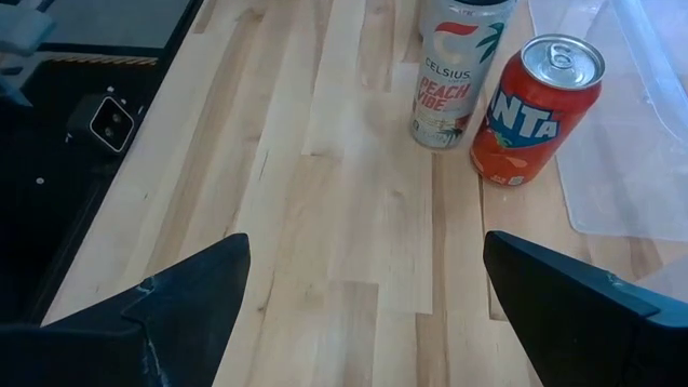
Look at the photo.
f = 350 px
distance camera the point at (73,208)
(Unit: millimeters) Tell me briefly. The point at (73,208) is at a depth of 340mm.
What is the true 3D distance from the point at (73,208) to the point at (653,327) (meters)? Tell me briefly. The segment joining the point at (73,208) and the point at (653,327) has a length of 0.425m.
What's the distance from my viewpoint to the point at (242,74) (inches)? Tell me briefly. Measured from the camera, the point at (242,74) is 16.4in away.
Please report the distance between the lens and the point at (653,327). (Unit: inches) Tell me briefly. The point at (653,327) is at a depth of 2.2in.
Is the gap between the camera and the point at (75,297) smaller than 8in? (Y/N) N
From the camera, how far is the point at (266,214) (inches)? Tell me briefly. In camera coordinates, the point at (266,214) has a depth of 12.8in.
